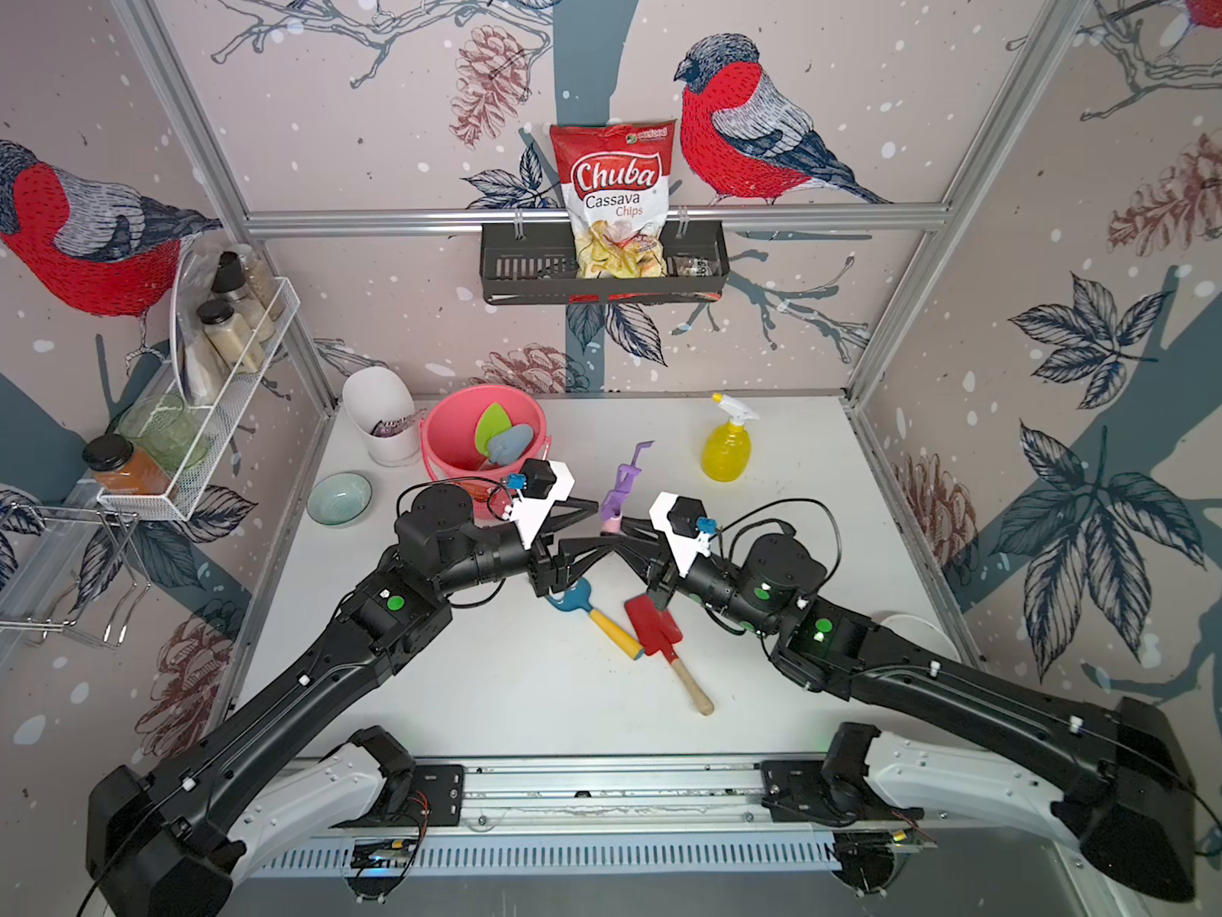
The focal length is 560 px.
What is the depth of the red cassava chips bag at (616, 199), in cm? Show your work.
Real size ≈ 15.8 cm
Endpoints: (564, 199), (668, 199)
Size in the image = 668 - 564 = 104 px
Depth = focal length × real size / size in the image = 560 × 15.8 / 104 = 85.1 cm
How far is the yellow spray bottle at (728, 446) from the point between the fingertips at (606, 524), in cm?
46.8
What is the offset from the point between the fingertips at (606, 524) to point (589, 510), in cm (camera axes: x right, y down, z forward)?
-1.9, -1.5, 1.7
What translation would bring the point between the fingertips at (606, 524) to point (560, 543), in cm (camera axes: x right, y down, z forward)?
-5.2, 1.0, -6.6
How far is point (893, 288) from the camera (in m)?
1.082
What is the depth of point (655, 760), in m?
0.780
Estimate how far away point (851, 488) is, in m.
1.080
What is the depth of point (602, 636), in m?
0.889
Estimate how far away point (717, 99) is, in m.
0.848
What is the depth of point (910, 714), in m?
0.508
